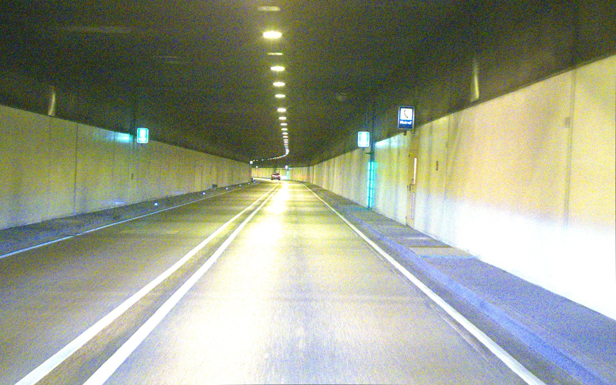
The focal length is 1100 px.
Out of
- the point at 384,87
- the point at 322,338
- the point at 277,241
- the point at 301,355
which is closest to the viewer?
the point at 301,355

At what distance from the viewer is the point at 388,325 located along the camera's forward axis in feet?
36.7

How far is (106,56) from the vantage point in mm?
32744

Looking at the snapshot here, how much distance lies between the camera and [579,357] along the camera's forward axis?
8467 millimetres

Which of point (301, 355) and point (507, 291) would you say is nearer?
point (301, 355)

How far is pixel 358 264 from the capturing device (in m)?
18.5

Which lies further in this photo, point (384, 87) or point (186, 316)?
point (384, 87)

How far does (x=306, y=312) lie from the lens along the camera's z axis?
11989mm

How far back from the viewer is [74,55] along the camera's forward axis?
29.8 metres

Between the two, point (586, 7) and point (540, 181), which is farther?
point (540, 181)

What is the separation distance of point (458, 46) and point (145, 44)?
10172 millimetres

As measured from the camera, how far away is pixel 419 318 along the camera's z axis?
38.5ft

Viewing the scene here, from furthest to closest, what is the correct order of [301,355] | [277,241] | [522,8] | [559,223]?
[277,241], [522,8], [559,223], [301,355]

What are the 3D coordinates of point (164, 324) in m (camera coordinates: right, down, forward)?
(-1.41, 1.35, 10.92)

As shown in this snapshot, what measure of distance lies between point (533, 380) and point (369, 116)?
44985mm

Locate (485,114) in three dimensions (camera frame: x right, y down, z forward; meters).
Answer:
(3.17, -1.31, 19.41)

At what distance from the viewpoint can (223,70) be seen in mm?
36711

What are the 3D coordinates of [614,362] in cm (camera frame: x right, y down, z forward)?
(233, 130, 829)

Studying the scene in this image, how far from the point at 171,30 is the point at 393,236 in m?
7.20

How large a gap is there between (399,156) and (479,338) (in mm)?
26005

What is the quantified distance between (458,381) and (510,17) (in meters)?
10.1

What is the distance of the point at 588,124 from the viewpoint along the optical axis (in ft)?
40.2

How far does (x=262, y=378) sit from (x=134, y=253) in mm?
12602
